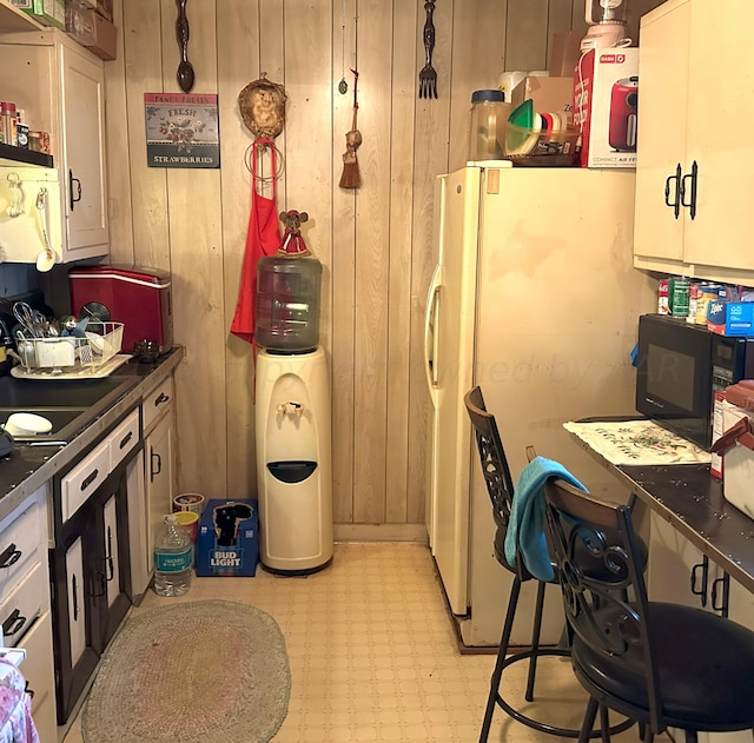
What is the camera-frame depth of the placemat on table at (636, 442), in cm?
222.3
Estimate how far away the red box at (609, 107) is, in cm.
260.5
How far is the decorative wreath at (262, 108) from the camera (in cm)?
340.6
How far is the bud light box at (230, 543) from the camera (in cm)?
340.2
